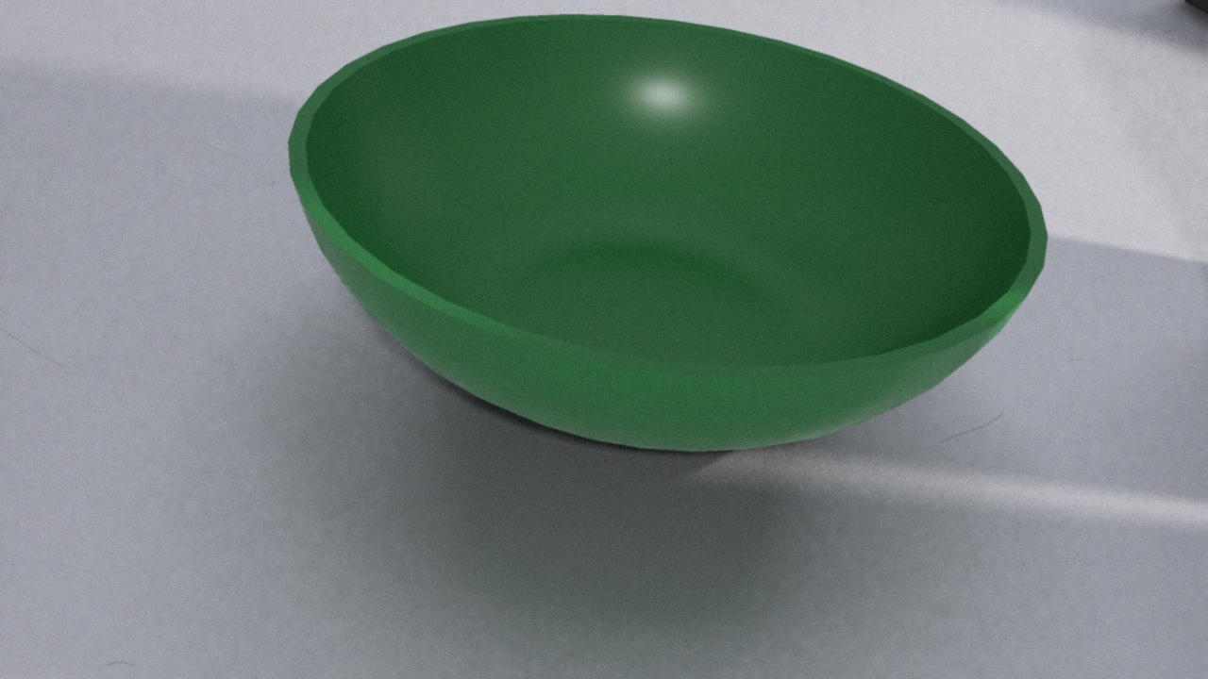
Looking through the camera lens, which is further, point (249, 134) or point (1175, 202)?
point (1175, 202)

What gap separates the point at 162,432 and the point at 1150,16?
0.366 m

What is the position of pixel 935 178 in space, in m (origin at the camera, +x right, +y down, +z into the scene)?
(0.067, -0.033, 0.294)

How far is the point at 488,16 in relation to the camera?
1.361 ft

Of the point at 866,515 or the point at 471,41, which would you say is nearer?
the point at 866,515

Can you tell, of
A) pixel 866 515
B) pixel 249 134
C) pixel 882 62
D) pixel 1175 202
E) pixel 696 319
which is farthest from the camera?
pixel 882 62

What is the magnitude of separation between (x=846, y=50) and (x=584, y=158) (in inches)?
5.39

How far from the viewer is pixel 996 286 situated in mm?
259

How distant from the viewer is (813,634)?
223mm

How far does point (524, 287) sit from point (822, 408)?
88mm

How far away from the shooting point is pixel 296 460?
244 millimetres

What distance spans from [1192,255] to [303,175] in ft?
0.697

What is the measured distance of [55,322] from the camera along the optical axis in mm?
268

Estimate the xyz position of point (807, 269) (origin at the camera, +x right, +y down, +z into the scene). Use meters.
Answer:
(0.042, -0.015, 0.303)

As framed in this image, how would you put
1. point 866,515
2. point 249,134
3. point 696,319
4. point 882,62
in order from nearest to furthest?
point 866,515 < point 696,319 < point 249,134 < point 882,62

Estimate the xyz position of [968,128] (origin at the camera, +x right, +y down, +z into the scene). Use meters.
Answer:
(0.073, -0.042, 0.291)

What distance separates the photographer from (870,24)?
444 millimetres

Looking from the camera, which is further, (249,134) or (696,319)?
(249,134)

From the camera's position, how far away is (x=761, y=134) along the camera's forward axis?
319mm

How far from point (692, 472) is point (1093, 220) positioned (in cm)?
15.1

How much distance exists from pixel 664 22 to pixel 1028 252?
0.352 ft

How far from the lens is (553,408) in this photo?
0.223 m

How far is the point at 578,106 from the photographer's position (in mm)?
320
